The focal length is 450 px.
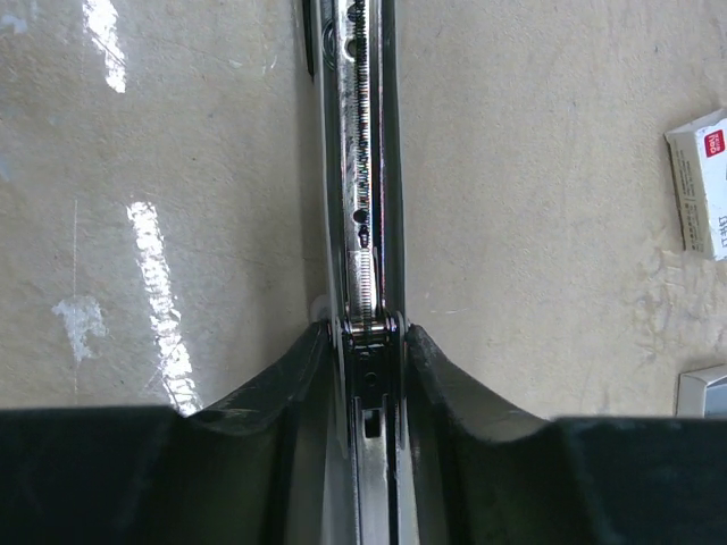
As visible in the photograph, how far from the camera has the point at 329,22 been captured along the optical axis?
0.384ft

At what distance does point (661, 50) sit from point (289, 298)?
0.17 m

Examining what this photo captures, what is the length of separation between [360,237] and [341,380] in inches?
1.63

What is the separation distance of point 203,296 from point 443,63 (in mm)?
113

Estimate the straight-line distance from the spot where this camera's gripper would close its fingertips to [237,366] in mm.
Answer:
48

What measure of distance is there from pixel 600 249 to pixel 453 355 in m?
0.07

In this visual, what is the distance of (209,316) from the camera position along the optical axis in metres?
0.15

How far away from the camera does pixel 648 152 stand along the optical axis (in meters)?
0.18

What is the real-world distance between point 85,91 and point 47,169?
0.084ft

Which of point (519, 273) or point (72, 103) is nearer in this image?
point (72, 103)

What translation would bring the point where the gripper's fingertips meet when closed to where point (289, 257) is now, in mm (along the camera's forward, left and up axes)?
(4, 27, 26)

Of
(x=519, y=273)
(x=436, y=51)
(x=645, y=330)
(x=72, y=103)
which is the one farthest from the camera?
(x=645, y=330)

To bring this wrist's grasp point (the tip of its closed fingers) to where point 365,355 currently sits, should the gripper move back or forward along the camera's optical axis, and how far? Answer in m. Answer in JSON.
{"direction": "back", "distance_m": 0.023}

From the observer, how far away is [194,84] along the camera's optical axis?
5.31 inches

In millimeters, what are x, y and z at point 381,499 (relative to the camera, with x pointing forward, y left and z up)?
(138, -3, -68)

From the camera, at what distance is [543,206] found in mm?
173

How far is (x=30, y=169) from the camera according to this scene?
0.424ft

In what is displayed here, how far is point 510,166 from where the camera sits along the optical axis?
16.6cm

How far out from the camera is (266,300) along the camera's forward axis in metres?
0.15

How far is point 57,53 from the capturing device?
125 mm

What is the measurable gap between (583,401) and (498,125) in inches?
4.95

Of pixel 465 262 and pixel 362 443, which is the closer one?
pixel 362 443

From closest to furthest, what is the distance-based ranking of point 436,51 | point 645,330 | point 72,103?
point 72,103, point 436,51, point 645,330

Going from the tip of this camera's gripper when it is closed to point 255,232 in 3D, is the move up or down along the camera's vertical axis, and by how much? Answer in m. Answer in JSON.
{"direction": "up", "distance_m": 0.034}

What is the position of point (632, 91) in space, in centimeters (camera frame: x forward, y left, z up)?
(17.2, -10.1, 7.3)

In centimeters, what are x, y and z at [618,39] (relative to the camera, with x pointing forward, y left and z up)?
(16.6, -9.2, 9.0)

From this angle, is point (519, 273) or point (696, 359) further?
point (696, 359)
